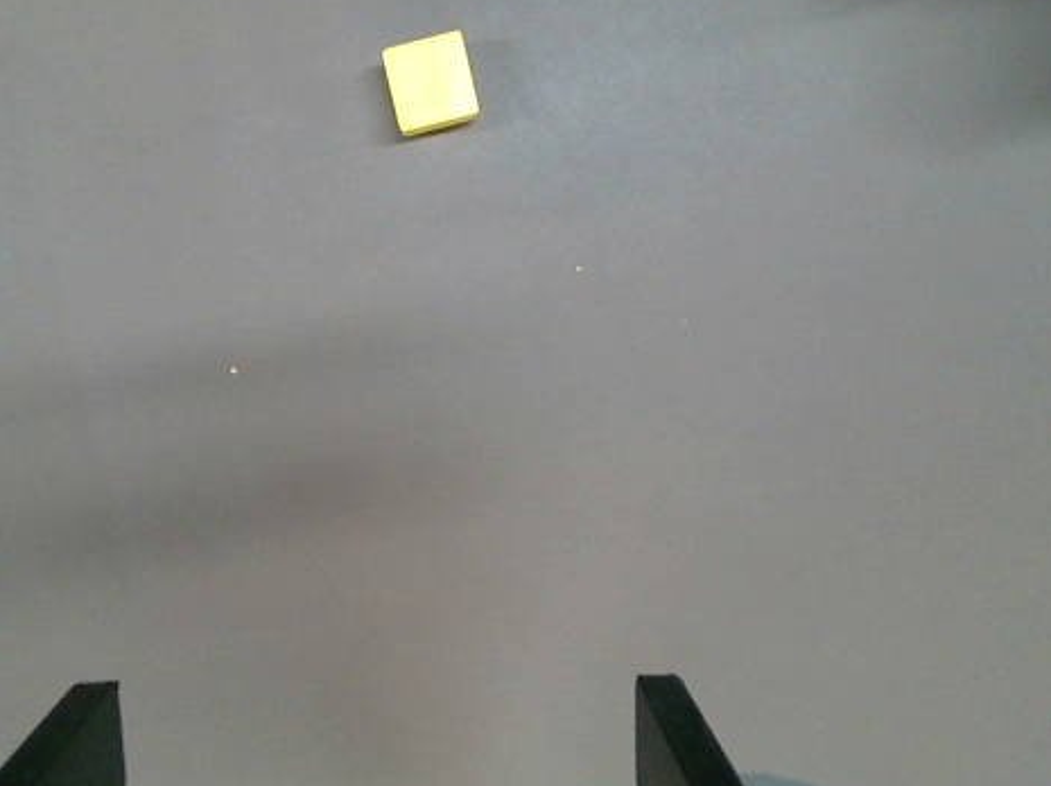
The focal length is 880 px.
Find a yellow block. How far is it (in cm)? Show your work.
Pixel: (430, 82)
Edge pixels: (420, 39), (442, 129)
Size in pixels = sqrt((442 - 420)^2 + (129 - 39)^2) = 93 px
Physical size: about 5.4 cm
Depth = focal length * physical size / size in pixels = 880 * 5.4 / 93 = 51.1 cm
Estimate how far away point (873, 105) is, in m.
0.565
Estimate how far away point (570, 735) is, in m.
0.658
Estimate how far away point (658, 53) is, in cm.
56.2
